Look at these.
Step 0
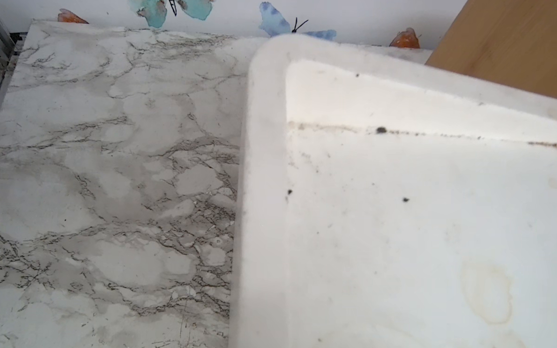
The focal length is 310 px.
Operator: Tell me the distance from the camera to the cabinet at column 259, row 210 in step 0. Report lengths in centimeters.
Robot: About 9.5 centimeters from the camera.
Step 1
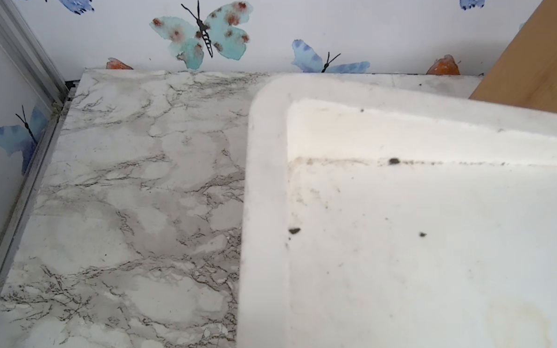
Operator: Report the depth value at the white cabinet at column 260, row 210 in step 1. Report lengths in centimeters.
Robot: Close to 9.9 centimeters.
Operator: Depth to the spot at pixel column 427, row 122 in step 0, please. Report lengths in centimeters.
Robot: 15.6 centimeters from the camera.
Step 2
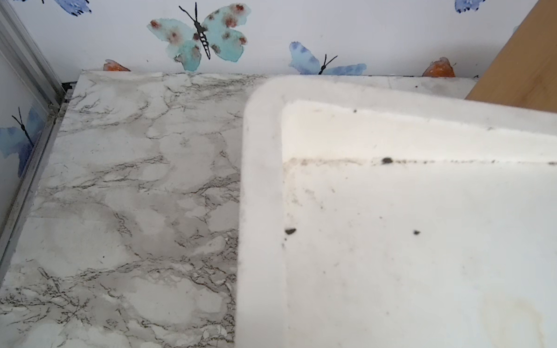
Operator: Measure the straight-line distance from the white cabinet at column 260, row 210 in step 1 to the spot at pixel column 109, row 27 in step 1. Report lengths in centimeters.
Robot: Somewhere around 48.6 centimeters.
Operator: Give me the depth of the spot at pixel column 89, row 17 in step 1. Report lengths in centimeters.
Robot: Estimated at 44.9 centimeters.
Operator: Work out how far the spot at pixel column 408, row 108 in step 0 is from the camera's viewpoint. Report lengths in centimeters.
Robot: Roughly 14.9 centimeters from the viewpoint.
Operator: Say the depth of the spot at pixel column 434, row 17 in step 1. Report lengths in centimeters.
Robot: Approximately 48.9 centimeters.
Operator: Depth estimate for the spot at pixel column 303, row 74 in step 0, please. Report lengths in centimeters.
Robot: Its depth is about 13.1 centimeters.
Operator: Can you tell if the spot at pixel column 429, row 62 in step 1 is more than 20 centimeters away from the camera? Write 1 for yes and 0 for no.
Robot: 1
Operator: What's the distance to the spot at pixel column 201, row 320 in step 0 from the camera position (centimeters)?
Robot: It's about 32.1 centimeters away.
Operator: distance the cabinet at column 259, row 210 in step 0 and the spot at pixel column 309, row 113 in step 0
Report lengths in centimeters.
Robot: Close to 6.4 centimeters.
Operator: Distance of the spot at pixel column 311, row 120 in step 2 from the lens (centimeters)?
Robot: About 13.2 centimeters from the camera.
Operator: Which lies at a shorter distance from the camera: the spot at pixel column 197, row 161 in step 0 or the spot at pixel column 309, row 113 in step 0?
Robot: The spot at pixel column 309, row 113 in step 0, it seems.
